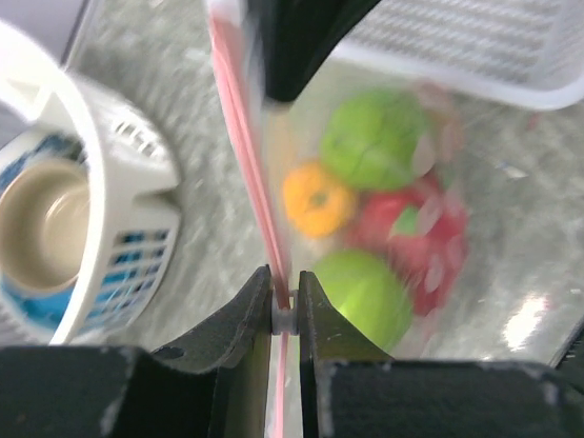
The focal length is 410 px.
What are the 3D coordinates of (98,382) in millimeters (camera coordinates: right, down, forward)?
(-16, 13, 33)

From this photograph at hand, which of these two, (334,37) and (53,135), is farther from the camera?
(53,135)

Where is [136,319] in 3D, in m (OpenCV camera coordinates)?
(-0.212, 0.137, 0.562)

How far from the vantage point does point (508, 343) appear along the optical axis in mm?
388

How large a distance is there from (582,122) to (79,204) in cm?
54.5

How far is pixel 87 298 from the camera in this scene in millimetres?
394

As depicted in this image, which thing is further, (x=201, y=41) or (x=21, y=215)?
(x=201, y=41)

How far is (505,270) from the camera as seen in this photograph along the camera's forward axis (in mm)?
390

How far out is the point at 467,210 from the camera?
15.93 inches

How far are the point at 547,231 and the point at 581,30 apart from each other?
0.187m

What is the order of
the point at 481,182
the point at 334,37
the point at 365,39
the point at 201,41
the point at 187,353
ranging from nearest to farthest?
the point at 187,353 → the point at 334,37 → the point at 481,182 → the point at 365,39 → the point at 201,41

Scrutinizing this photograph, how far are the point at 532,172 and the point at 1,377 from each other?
17.14 inches

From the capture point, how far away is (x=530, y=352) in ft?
1.248

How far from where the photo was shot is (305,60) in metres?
0.145

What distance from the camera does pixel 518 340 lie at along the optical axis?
0.385m

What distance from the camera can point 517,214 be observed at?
387 millimetres

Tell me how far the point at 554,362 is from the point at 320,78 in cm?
35.6

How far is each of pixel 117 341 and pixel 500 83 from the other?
553 millimetres

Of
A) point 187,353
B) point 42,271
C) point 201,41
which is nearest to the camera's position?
point 187,353

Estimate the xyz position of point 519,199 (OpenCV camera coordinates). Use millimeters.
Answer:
(218, -19, 387)

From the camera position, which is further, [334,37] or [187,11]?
[187,11]

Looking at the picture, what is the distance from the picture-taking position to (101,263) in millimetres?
393

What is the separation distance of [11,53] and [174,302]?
346 millimetres
